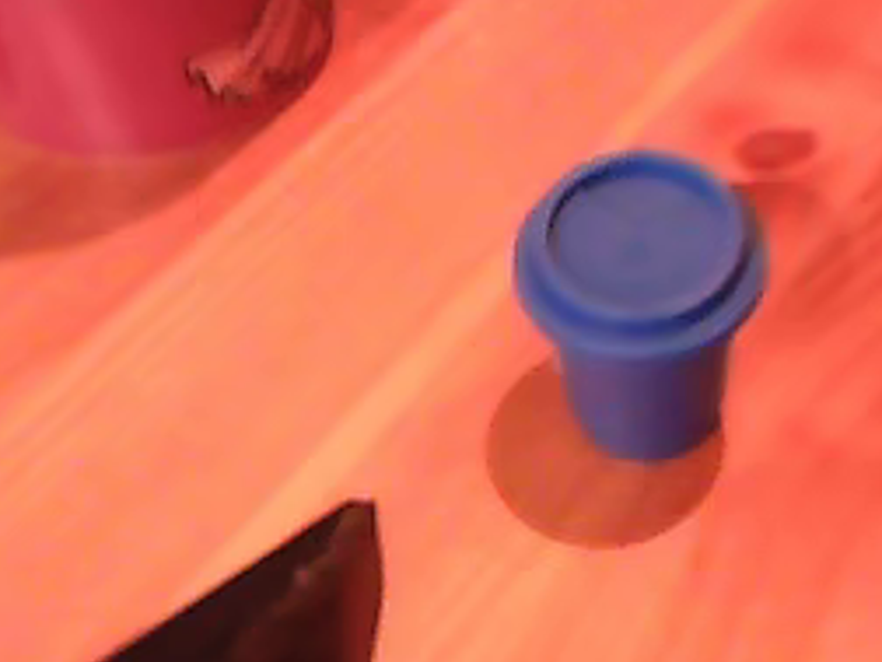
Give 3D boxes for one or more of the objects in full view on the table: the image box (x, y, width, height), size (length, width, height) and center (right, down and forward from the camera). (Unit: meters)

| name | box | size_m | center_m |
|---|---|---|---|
| small blue plastic cup | [514, 151, 252, 311] | [0.034, 0.032, 0.041] | [0.031, -0.001, 0.236] |

